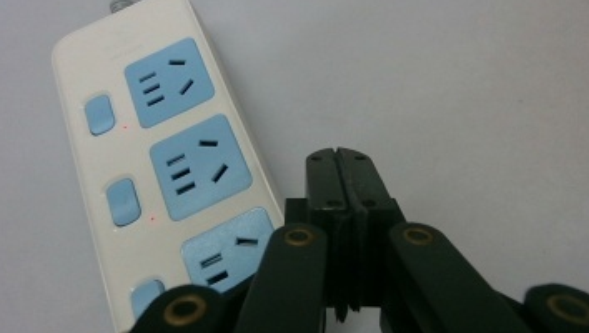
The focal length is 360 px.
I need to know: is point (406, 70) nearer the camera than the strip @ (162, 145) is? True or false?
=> False.
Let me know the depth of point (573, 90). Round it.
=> 16 cm.
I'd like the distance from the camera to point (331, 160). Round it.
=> 11 cm.
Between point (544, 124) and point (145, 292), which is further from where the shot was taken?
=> Point (544, 124).
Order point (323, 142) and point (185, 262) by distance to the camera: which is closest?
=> Point (185, 262).
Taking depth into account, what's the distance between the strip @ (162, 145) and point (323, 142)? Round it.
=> 7 cm.
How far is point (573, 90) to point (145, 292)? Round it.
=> 20 cm.
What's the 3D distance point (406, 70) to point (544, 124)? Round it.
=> 7 cm.
